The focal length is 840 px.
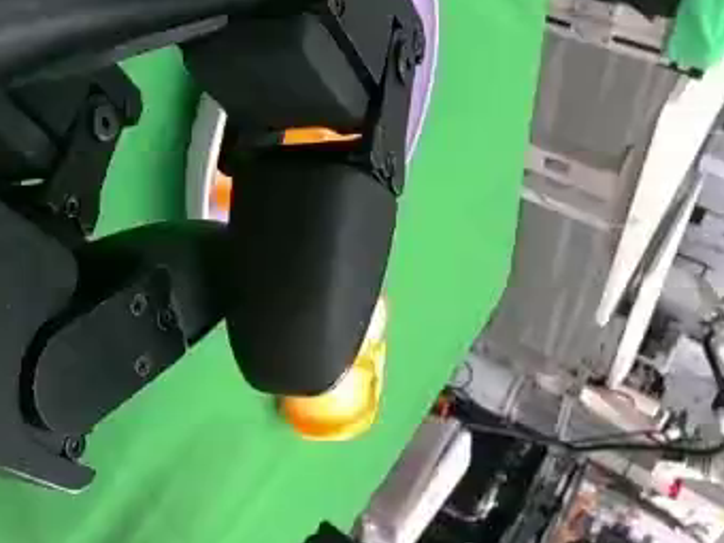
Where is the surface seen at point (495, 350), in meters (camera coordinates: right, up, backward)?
(0.436, -0.259, -2.855)

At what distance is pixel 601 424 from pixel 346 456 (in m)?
2.510

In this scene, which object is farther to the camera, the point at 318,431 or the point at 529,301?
the point at 529,301

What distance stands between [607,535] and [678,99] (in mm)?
2863

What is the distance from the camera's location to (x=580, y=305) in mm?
2064

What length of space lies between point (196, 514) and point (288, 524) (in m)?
0.163

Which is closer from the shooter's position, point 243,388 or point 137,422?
point 137,422

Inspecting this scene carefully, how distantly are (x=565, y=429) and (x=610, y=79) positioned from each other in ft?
6.399

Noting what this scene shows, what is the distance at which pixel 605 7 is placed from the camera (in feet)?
3.828

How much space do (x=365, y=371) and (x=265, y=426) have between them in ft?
0.235

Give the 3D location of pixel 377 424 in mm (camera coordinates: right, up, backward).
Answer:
(12, -134, -750)

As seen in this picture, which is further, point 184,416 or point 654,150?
point 654,150

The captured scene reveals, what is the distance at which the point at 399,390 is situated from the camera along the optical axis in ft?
2.510

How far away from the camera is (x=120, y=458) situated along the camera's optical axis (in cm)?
39.2

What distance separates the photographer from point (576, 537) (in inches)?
146.40

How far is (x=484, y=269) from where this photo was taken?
2.816 feet

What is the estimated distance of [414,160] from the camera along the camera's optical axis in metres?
0.573

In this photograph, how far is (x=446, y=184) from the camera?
65.3 centimetres

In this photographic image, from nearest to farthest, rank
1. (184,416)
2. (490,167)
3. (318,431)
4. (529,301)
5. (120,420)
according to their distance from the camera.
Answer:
(120,420) → (184,416) → (318,431) → (490,167) → (529,301)

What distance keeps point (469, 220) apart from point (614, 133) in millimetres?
769

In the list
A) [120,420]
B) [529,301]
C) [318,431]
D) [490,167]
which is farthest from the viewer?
[529,301]

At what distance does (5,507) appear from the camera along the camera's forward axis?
1.085 ft

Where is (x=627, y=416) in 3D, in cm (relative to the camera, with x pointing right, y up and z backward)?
(91.0, -49.9, -301.1)
